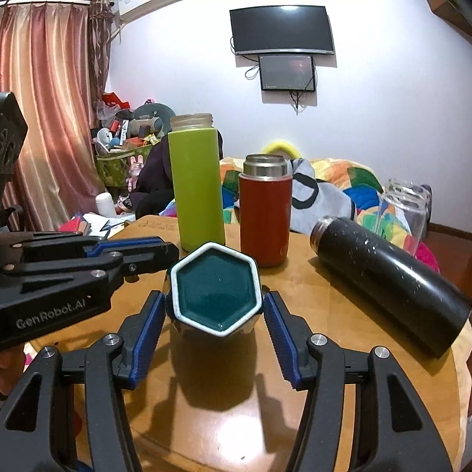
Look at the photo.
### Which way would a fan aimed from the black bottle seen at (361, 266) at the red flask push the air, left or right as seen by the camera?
Left

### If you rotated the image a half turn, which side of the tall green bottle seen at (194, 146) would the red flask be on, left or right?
Left

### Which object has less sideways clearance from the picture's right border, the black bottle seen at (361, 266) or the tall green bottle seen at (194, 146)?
The black bottle

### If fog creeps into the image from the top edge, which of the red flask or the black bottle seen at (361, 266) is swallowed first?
The red flask

